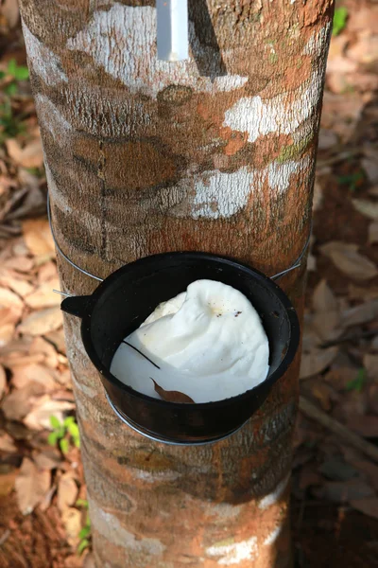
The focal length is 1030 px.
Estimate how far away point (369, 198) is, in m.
1.62
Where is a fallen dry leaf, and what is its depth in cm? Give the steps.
Pixel: (31, 486)
Opposite edges: (26, 514), (34, 464)
Apparent span = sqrt((34 - 26)**2 + (514 - 464)**2) = 51 px
Real span ~ 5.9 cm
Depth = focal length * real span / apparent span = 1030 * 5.9 / 51 = 119.2 cm
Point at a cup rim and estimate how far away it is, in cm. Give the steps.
Pixel: (193, 257)
Opposite edges: (81, 325), (299, 334)
Apparent span = sqrt((299 - 81)**2 + (334 - 325)**2) = 218 px
Real span ~ 14.5 cm
Depth = focal length * real span / apparent span = 1030 * 14.5 / 218 = 68.5 cm
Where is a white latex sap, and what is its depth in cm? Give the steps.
Pixel: (197, 345)
Opposite edges: (111, 367), (264, 331)
Apparent span = sqrt((264 - 111)**2 + (367 - 331)**2) = 157 px
Real span ~ 11.0 cm
Depth = focal length * real span / apparent span = 1030 * 11.0 / 157 = 72.2 cm
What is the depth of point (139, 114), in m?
0.69
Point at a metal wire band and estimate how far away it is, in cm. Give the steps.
Pixel: (102, 279)
Opposite edges: (55, 243), (300, 262)
Apparent span = sqrt((300 - 55)**2 + (262 - 243)**2) = 246 px
Real span ~ 19.3 cm
Depth = focal length * real span / apparent span = 1030 * 19.3 / 246 = 80.8 cm
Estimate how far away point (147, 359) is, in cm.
71.4
